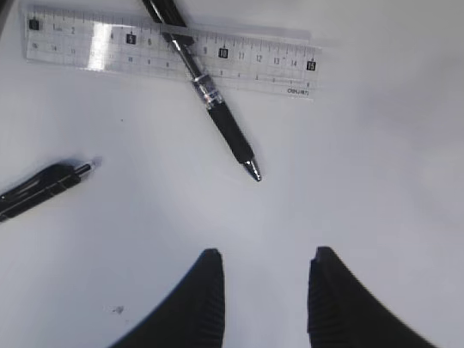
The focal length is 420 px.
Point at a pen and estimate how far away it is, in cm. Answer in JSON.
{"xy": [54, 180], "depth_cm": 23.8}
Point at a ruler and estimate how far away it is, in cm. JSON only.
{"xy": [82, 39], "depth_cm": 23.2}
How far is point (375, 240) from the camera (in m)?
0.294
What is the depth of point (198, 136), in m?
0.256
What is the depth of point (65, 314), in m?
0.268
